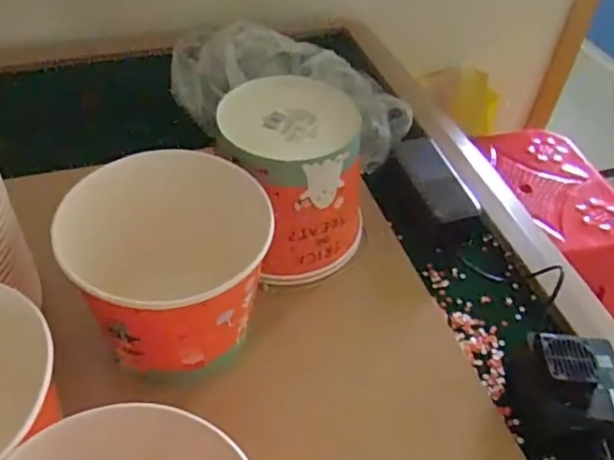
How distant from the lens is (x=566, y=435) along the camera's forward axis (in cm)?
48.0

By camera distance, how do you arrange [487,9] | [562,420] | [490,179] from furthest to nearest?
[487,9], [490,179], [562,420]

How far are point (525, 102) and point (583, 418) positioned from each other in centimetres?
98.8

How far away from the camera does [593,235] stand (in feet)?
3.028

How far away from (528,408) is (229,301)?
26.6 centimetres

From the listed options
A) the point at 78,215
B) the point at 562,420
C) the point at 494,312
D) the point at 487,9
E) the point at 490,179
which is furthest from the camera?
the point at 487,9

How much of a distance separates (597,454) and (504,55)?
102.3 cm

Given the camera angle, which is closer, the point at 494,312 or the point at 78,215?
the point at 78,215

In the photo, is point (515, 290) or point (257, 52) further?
point (257, 52)

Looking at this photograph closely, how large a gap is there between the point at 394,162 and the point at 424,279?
5.72 inches

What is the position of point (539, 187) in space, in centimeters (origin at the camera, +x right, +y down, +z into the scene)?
(36.7, -6.7, 95.7)

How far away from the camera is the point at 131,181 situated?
46.3cm

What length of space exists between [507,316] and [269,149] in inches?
11.25

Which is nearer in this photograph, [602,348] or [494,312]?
[602,348]

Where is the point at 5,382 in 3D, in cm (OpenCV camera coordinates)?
(-22.7, 11.5, 43.3)

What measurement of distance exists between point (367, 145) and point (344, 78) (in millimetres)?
182

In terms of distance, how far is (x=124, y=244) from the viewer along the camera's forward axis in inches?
17.29

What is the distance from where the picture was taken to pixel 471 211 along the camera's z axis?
0.613 metres

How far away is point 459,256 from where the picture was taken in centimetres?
61.3

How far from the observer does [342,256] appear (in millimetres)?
593

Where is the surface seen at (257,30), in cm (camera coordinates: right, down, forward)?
(-6.5, -26.2, 77.2)

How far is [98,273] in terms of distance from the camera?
41.8cm

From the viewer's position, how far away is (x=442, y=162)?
0.670m
